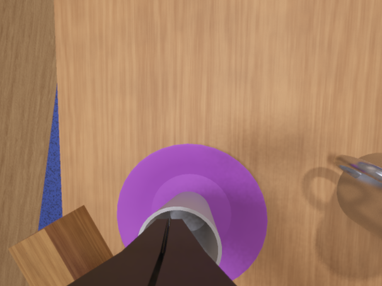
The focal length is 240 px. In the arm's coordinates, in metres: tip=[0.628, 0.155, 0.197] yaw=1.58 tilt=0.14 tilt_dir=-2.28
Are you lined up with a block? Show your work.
Block: at (60, 253)
Going straight down, the gripper lands at: (193, 174)
Gap right in the picture ≈ -0.130 m
Gap up in the picture ≈ -0.069 m
Picture right, in the arm's axes = (cos(yaw), sin(yaw)) = (cos(1.58), sin(1.58)) = (-0.009, 1.000)
Picture up, in the arm's axes = (-sin(yaw), cos(yaw)) = (-1.000, -0.009)
Move = gap right * picture right + gap up * picture up = -0.130 * (-0.009, 1.000) + (-0.069) * (-1.000, -0.009) = (0.070, -0.129) m
New position = tip + move = (0.628, 0.155) + (0.070, -0.129) = (0.698, 0.026) m
Distance to move = sqrt(0.070^2 + (-0.129)^2) = 0.147 m
Lined up (within 0.02 m)? 0.147 >= 0.02, so no
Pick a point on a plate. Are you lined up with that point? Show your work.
Plate: at (206, 180)
Going straight down, the gripper lands at: (193, 174)
Gap right in the picture ≈ 0.016 m
Gap up in the picture ≈ -0.007 m
Picture right, in the arm's axes = (cos(yaw), sin(yaw)) = (cos(1.58), sin(1.58)) = (-0.009, 1.000)
Picture up, in the arm's axes = (-sin(yaw), cos(yaw)) = (-1.000, -0.009)
Move = gap right * picture right + gap up * picture up = 0.016 * (-0.009, 1.000) + (-0.007) * (-1.000, -0.009) = (0.007, 0.016) m
New position = tip + move = (0.628, 0.155) + (0.007, 0.016) = (0.635, 0.171) m
Distance to move = sqrt(0.007^2 + 0.016^2) = 0.017 m
Lined up (within 0.02 m)? 0.017 < 0.02, so yes
